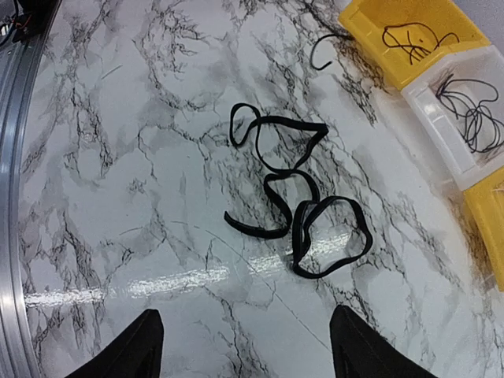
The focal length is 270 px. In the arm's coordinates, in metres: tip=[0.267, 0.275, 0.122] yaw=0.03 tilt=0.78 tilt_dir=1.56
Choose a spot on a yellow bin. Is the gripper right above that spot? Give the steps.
Yellow bin: at (406, 35)
Going straight down, the gripper lands at: (242, 299)
Gap right in the image ≈ 0.240 m
Gap up in the image ≈ 0.322 m
Image right, in the arm's axes = (cos(yaw), sin(yaw)) = (cos(0.03), sin(0.03)) = (1.000, 0.030)
Image up, in the arm's axes = (-sin(yaw), cos(yaw)) = (-0.030, 1.000)
Move = gap right × image right + gap up × image up = 0.240 × (1.000, 0.030) + 0.322 × (-0.030, 1.000) = (0.230, 0.329) m
Target = tip + move = (0.267, 0.275) + (0.230, 0.329) = (0.497, 0.604) m
Distance to move = √(0.230² + 0.329²) = 0.401 m
Lined up (within 0.02 m)? 0.401 ≥ 0.02, so no
